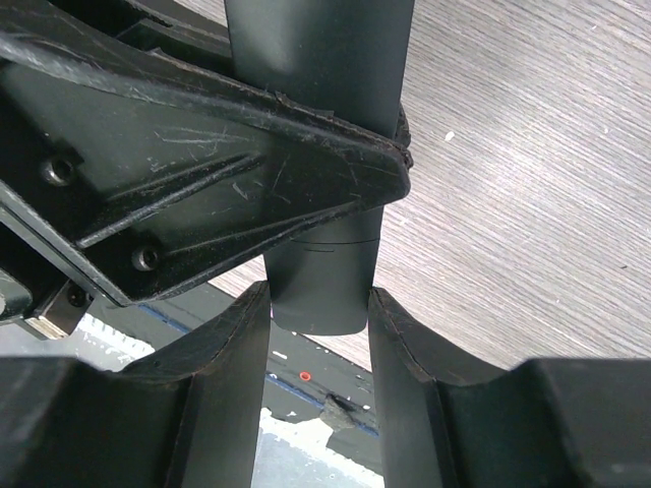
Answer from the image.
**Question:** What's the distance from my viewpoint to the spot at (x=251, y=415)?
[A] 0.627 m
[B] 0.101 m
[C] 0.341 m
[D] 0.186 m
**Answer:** B

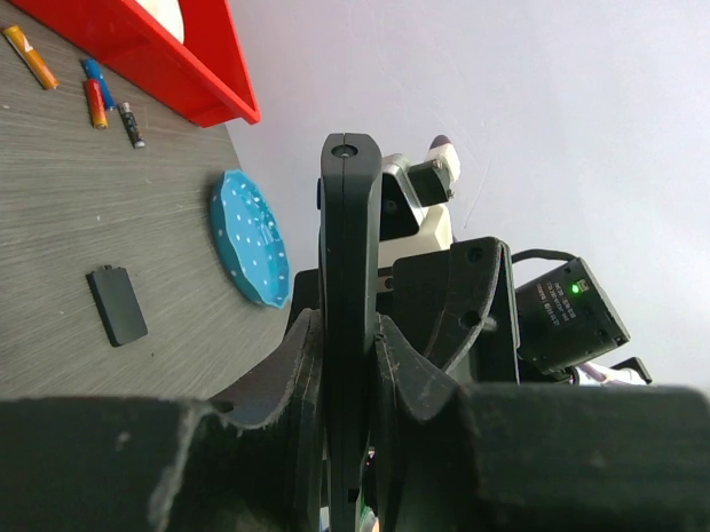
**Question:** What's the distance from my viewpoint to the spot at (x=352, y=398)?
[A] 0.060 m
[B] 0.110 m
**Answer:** B

